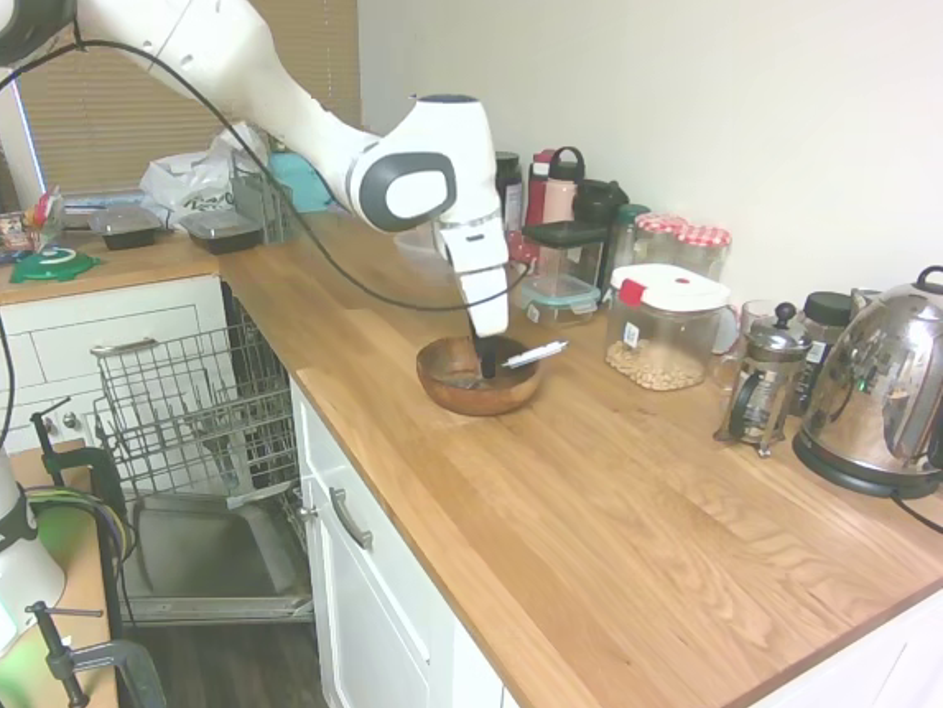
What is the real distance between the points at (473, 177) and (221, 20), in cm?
29.4
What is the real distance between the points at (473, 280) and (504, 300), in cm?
4.3
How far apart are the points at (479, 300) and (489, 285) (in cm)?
2.0
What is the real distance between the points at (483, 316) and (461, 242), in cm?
8.8
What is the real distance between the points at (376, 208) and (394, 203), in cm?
2.0
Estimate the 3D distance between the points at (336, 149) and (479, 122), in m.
0.175
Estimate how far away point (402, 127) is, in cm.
69.3
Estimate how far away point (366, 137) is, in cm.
75.4
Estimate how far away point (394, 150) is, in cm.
67.7
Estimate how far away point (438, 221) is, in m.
0.758
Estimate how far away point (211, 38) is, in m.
0.553
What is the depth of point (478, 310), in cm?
73.5
